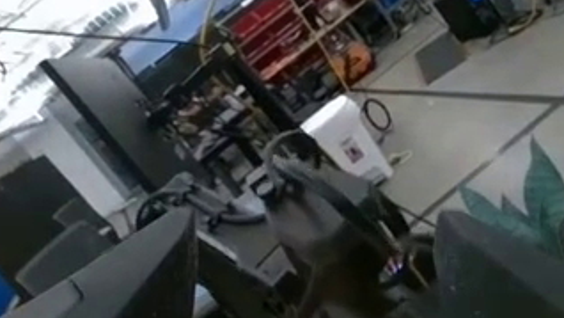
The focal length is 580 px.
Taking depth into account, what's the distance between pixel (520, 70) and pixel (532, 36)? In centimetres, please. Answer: 63.6
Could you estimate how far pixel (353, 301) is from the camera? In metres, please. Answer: 0.358
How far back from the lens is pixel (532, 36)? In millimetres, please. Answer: 4599
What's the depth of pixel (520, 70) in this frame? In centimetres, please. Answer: 414.9
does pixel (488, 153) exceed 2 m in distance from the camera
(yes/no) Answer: Yes
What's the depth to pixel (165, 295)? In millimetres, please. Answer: 83
